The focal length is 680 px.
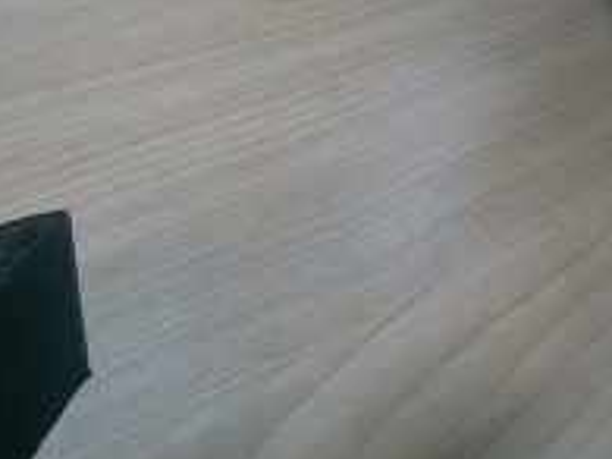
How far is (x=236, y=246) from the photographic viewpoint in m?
0.147

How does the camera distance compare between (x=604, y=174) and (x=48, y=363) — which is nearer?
(x=48, y=363)

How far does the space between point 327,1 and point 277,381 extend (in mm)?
107

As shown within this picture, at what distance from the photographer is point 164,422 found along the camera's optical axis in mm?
128

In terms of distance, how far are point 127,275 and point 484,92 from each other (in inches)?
3.88

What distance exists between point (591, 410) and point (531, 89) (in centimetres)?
8.4

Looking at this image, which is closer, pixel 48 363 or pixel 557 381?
pixel 48 363

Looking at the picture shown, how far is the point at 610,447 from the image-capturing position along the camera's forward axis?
129mm

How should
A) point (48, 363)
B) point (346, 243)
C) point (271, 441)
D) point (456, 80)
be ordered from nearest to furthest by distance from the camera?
point (48, 363) < point (271, 441) < point (346, 243) < point (456, 80)

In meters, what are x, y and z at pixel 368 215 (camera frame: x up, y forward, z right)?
(0.003, 0.152, 0.014)

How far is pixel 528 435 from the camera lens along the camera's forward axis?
0.130m

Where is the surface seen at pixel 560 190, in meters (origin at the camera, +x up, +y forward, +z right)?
(0.009, 0.159, 0.061)

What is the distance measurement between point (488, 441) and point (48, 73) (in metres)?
0.130

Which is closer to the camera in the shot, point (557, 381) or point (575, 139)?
point (557, 381)

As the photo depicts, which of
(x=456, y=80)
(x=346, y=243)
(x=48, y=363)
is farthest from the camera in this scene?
(x=456, y=80)

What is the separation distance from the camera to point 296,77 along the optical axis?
0.562ft

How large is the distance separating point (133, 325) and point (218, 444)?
0.096 feet

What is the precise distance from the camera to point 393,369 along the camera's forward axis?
0.443ft

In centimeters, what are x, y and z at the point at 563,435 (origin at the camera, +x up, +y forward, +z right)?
(-4.0, 13.0, 5.0)

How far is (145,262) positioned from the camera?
144 mm

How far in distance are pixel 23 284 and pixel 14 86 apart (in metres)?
0.102

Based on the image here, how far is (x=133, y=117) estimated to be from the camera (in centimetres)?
16.2

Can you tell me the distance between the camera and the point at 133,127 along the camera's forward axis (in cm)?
16.1
